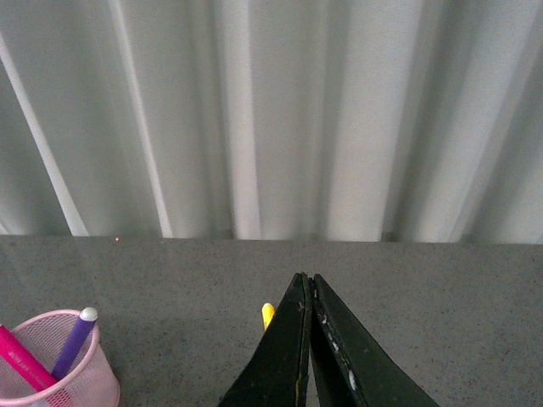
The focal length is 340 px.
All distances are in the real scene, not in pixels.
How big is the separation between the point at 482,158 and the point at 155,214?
0.518m

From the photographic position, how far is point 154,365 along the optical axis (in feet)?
1.252

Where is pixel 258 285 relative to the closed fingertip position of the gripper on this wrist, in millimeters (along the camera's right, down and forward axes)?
(-28, 90, 389)

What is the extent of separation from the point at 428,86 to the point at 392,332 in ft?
1.119

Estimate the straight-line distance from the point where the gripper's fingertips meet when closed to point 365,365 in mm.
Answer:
39

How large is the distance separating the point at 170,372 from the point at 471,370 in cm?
33.4

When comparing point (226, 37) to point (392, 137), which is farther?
point (392, 137)

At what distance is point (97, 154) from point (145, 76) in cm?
17.8

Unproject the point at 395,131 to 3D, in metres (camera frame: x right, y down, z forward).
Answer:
(0.169, -0.105, 0.461)

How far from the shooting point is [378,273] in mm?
508

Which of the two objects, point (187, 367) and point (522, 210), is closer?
point (187, 367)

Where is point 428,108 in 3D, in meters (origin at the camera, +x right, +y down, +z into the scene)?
(0.229, -0.145, 0.494)

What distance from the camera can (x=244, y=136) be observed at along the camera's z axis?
1.552 ft

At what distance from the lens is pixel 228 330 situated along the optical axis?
423mm

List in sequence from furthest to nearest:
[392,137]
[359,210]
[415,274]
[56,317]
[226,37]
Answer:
1. [359,210]
2. [415,274]
3. [392,137]
4. [226,37]
5. [56,317]

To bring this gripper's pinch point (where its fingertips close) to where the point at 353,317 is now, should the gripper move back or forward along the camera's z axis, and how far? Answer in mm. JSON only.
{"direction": "back", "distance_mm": 23}

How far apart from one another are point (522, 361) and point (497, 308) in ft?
0.263

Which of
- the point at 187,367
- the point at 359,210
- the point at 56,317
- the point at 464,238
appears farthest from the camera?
the point at 464,238

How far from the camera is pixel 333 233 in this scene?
59.3 cm

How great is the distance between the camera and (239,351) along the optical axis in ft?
1.301

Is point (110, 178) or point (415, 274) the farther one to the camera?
point (110, 178)

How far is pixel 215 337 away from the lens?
0.414m

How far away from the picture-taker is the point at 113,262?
1.751 feet

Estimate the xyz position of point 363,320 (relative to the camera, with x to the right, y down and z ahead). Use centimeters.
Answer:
(11.8, 14.5, 43.5)

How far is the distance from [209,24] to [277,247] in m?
0.343

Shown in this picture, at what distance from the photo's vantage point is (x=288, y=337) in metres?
0.071

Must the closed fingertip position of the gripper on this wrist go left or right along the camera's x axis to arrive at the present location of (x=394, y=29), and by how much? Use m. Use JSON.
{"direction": "right", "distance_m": 0.137}
